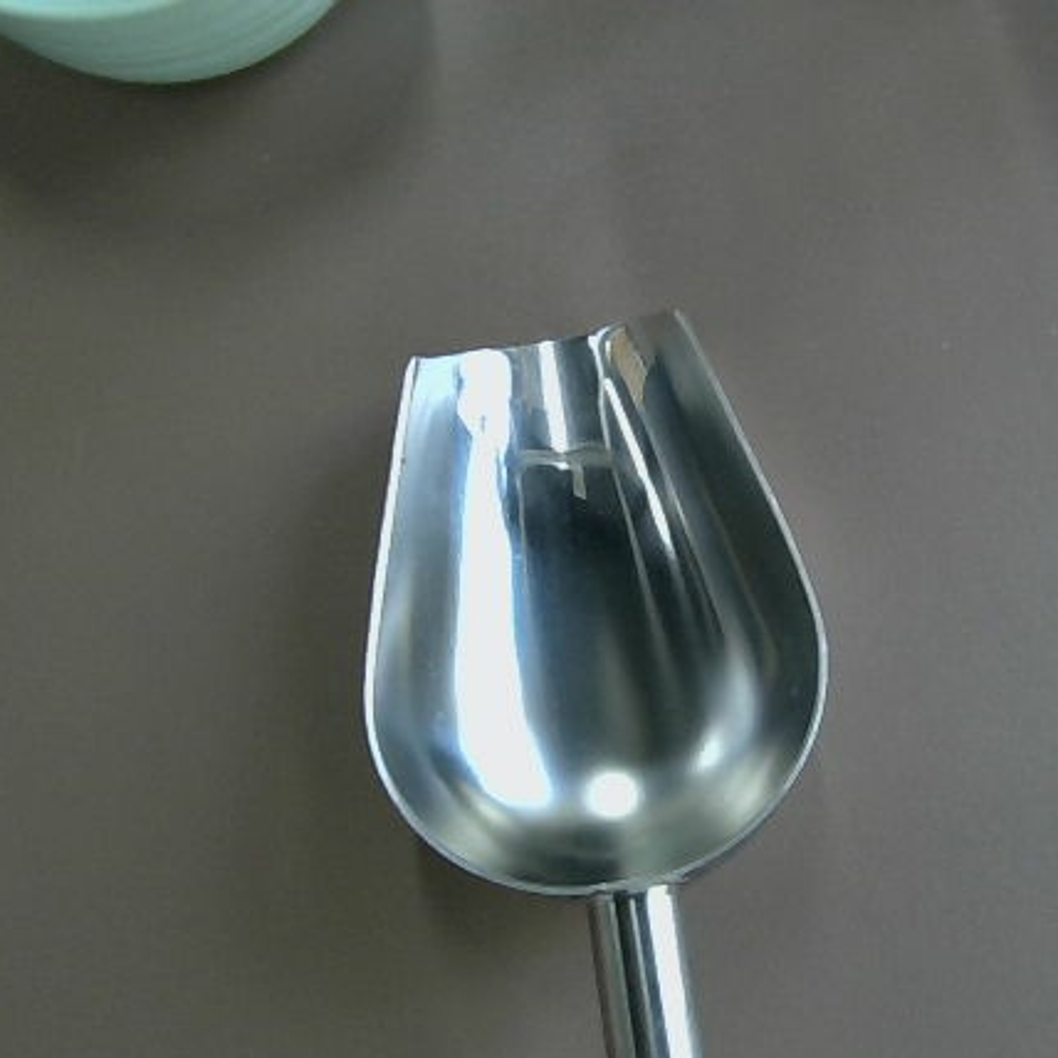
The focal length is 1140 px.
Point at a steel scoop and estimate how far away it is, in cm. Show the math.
Location: (599, 656)
Edge pixels: (367, 715), (797, 766)
Size in pixels = √((797 − 367)² + (766 − 715)²) = 433 px
Physical size ≈ 9.1 cm
Distance from the camera = focal length × physical size ÷ size in pixels = 1140 × 9.1 ÷ 433 = 24.0 cm
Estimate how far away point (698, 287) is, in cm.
30.1
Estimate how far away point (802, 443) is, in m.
0.288
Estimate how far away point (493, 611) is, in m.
0.258
